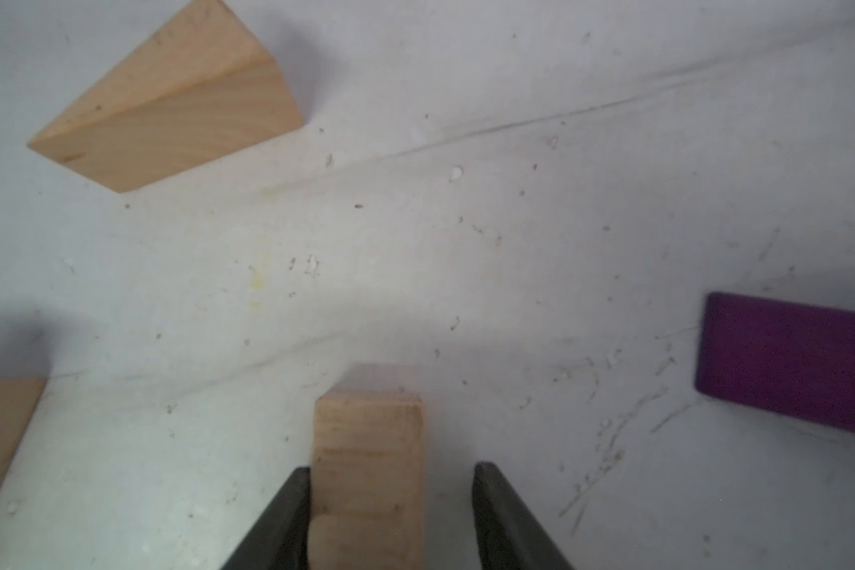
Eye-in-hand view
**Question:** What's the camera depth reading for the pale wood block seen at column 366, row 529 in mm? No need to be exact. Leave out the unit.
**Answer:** 81

